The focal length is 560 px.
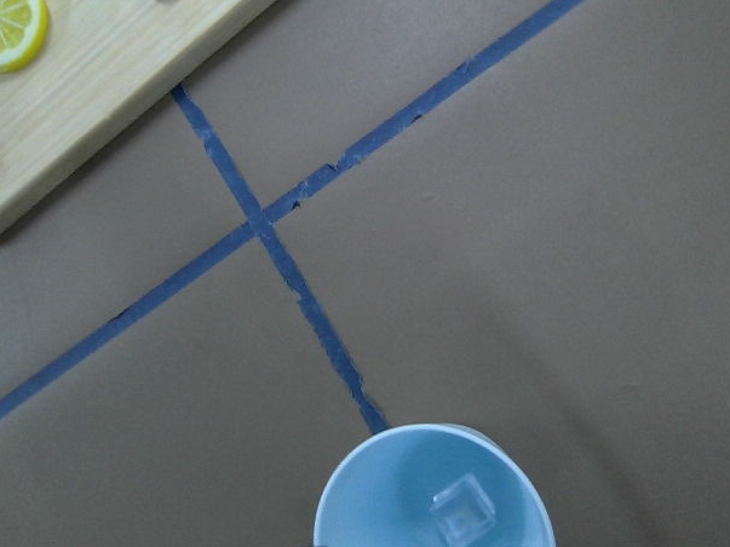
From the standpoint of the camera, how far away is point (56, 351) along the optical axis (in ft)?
1.049

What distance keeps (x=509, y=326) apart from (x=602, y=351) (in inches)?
1.63

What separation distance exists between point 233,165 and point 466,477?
0.198 meters

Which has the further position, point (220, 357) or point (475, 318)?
point (220, 357)

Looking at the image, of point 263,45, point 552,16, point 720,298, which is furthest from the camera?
point 263,45

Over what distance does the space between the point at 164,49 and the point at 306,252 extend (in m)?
0.139

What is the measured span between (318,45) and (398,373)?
178 millimetres

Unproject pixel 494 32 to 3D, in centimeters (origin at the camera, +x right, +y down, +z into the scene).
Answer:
(6.4, -11.9, 27.7)

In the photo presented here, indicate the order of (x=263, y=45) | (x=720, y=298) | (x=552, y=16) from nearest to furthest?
(x=720, y=298), (x=552, y=16), (x=263, y=45)

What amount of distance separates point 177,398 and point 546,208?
0.692 feet

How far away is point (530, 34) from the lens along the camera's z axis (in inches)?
10.70

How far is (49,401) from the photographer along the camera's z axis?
317mm

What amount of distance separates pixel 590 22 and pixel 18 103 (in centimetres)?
31.7

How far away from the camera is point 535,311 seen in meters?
0.256

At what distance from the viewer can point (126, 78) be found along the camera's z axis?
0.311 m

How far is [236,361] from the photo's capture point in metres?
0.291

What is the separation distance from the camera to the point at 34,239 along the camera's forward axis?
1.090ft

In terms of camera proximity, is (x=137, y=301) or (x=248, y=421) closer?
(x=248, y=421)

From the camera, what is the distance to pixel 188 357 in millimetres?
298

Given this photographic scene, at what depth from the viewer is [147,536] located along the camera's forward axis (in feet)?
0.959

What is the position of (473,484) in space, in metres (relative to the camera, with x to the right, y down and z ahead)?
(0.048, 0.094, 0.247)

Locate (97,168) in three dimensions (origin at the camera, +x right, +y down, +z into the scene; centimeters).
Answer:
(-15.5, -6.1, 32.6)
